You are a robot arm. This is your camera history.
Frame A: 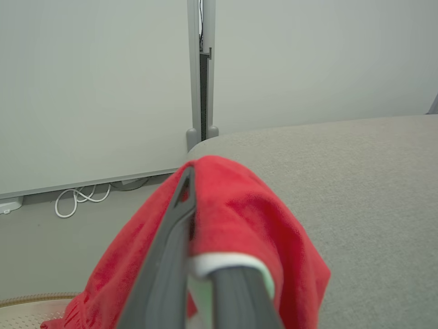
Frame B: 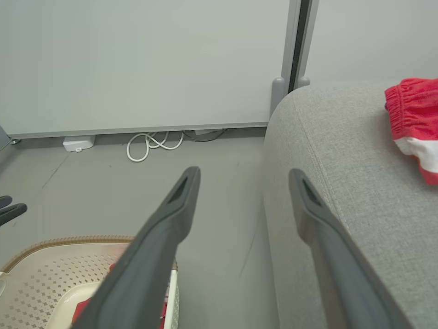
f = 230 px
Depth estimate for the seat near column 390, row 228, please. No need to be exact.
Somewhere near 0.17m.
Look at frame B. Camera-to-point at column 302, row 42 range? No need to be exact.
The point at column 302, row 42 sits about 0.60m away.
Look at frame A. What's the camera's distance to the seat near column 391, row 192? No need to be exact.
Approximately 0.33m.
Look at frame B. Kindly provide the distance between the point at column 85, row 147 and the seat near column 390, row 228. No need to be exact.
It comes to 0.94m.
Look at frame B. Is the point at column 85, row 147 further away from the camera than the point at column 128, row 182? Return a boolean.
True
